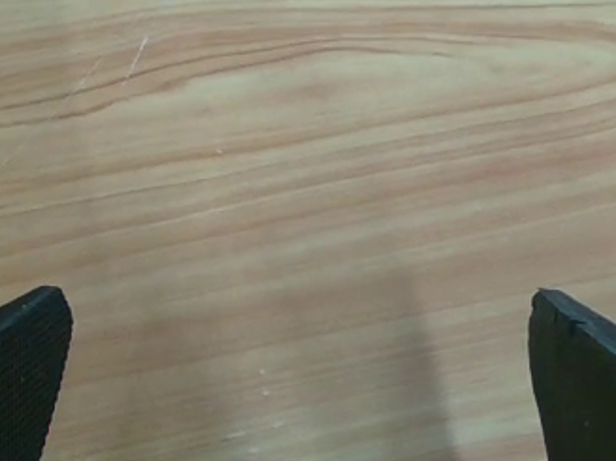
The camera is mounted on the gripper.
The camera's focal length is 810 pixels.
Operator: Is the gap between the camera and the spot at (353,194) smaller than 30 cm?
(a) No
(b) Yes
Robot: b
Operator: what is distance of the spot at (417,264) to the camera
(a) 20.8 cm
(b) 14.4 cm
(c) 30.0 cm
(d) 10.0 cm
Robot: a
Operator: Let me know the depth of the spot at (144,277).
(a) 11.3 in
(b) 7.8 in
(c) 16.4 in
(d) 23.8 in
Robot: b
